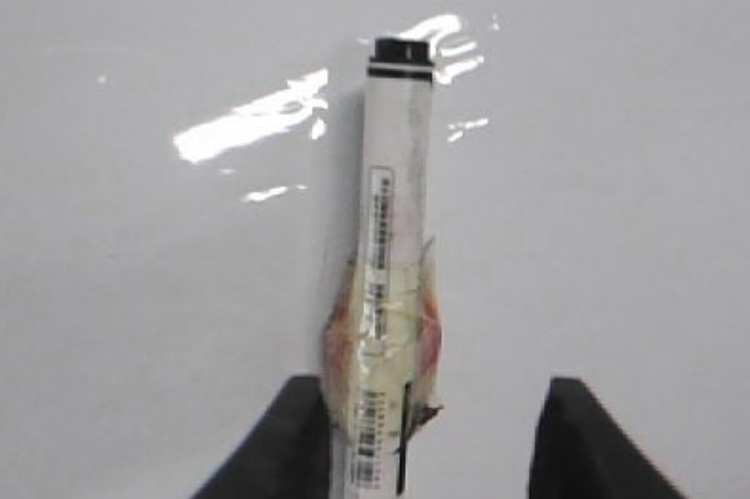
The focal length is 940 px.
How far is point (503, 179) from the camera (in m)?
0.246
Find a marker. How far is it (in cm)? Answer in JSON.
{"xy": [387, 254], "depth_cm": 21.4}
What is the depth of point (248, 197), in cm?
22.5
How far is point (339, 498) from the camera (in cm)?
24.1
